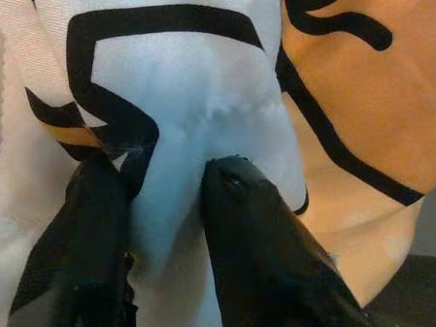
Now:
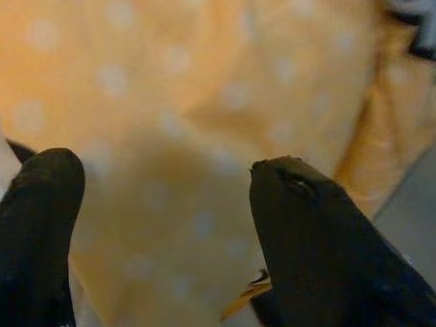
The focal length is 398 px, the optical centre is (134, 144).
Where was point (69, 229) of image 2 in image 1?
on the gripper
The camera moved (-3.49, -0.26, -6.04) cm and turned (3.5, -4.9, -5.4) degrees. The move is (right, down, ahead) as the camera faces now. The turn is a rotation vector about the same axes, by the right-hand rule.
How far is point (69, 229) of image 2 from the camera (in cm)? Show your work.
Match in image 1: it moves with the camera, so can't triangulate
Depth: about 9.3 cm
